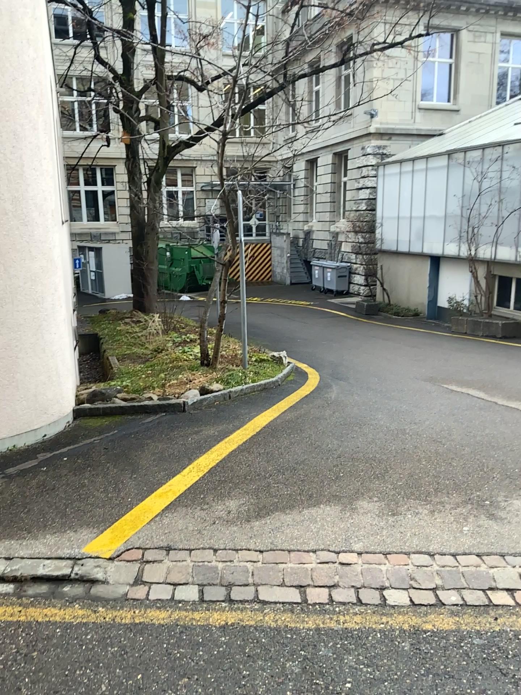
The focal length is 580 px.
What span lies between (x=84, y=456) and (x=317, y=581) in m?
2.07

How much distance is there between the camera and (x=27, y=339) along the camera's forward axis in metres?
4.15

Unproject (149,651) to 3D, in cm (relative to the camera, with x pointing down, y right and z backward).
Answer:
(116, -41, -216)

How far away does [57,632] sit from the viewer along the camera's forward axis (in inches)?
89.3

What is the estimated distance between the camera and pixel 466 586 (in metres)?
2.55

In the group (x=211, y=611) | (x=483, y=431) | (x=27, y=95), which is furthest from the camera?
(x=483, y=431)

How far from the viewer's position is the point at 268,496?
3.42m

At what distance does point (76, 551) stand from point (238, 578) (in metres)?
0.81

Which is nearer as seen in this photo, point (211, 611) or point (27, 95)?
point (211, 611)

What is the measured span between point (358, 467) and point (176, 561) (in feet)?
5.33

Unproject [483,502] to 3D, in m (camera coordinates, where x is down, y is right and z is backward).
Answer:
(0.95, 1.31, -3.38)

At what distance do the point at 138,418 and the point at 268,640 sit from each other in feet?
9.77

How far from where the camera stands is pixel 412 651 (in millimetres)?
2191

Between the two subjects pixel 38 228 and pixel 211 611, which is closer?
pixel 211 611

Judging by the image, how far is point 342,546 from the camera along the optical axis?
2.86m

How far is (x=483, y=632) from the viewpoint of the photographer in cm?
231

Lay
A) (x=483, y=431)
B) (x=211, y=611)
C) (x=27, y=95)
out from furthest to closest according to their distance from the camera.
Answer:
1. (x=483, y=431)
2. (x=27, y=95)
3. (x=211, y=611)

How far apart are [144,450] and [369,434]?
1.78 metres

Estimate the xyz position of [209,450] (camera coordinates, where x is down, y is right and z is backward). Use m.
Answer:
(0.80, -0.37, -4.19)

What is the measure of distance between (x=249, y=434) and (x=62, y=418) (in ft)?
4.92

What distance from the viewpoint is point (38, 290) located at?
14.1 feet

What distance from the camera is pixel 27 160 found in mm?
4219
